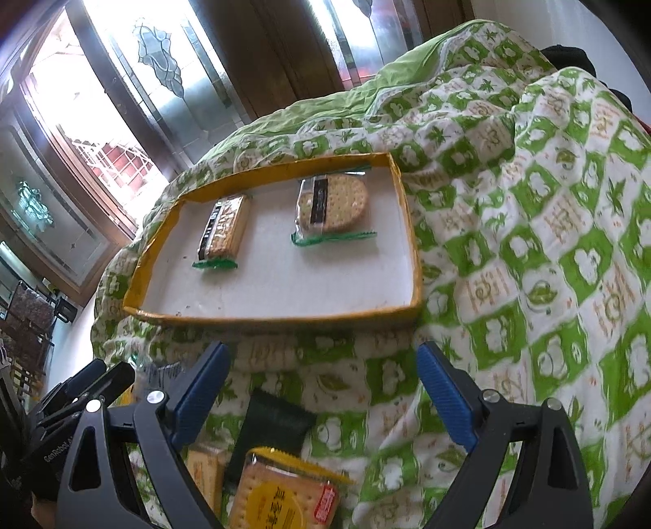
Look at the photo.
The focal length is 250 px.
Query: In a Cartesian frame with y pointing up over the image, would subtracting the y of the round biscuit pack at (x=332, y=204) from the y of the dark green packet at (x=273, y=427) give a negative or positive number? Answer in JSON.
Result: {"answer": "negative"}
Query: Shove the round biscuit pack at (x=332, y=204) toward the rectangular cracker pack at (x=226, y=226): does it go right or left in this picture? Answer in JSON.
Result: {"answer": "left"}
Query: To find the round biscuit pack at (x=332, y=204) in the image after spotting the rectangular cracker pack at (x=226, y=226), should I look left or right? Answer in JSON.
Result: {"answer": "right"}
